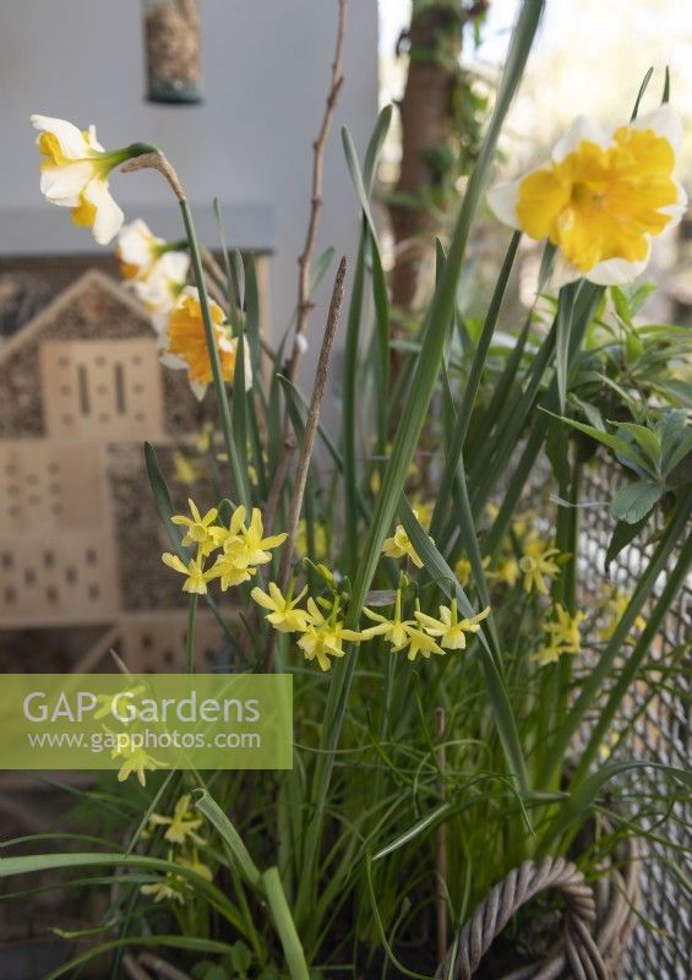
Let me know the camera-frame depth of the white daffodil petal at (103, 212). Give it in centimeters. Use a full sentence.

The range from the camera to the white daffodil petal at (103, 212) is 69.2 cm.

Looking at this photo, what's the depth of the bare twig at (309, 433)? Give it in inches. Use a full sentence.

Measured from the camera, the bare twig at (309, 433) is 25.8 in away.

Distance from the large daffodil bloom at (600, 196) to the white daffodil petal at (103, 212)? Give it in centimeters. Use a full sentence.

The straight-line distance between the white daffodil petal at (103, 212) and the large daffodil bloom at (600, 196) is 25.8 cm.

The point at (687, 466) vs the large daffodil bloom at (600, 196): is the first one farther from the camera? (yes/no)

yes

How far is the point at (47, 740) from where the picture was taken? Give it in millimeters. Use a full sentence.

The point at (47, 740) is at a depth of 730 mm.

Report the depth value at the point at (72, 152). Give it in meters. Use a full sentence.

The camera sees the point at (72, 152) at a depth of 0.673 m.

